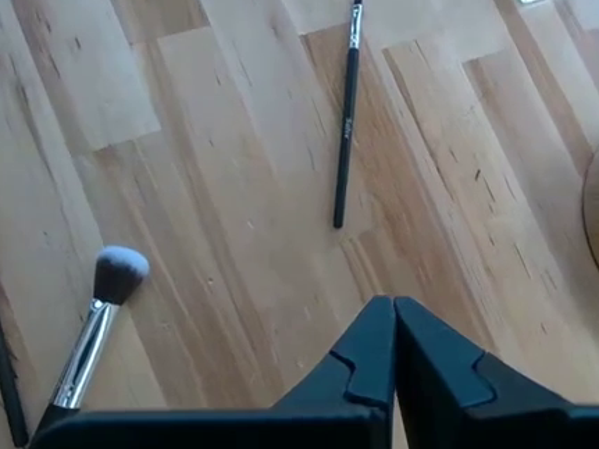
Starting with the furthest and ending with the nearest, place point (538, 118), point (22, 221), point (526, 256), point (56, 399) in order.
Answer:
1. point (538, 118)
2. point (526, 256)
3. point (22, 221)
4. point (56, 399)

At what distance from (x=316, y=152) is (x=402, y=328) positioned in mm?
175

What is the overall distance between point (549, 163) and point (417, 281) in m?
0.117

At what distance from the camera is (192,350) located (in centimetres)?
22.1

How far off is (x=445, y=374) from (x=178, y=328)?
0.584 ft

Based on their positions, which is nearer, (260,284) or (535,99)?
(260,284)

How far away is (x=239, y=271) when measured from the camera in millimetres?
231

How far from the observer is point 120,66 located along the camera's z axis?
0.809ft

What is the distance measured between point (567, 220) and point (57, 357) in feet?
0.924

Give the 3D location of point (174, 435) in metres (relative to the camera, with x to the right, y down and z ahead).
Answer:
(-0.009, 0.016, 0.035)

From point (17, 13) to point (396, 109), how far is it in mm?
201

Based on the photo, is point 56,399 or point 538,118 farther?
point 538,118

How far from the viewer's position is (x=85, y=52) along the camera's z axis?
24.6 centimetres

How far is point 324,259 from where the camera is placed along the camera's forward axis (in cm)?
23.7

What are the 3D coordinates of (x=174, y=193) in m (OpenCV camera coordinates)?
(-0.061, -0.015, 0.236)

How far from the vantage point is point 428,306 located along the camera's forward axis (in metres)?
0.238

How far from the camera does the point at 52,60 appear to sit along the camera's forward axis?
24.3 centimetres

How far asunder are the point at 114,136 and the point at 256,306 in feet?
0.361

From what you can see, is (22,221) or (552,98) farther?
(552,98)

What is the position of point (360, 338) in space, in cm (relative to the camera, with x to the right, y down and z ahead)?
(1.1, 2.0, 7.9)

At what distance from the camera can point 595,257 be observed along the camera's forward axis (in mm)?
253

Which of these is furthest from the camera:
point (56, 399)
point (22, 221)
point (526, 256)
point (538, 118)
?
point (538, 118)

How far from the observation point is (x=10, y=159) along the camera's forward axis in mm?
231
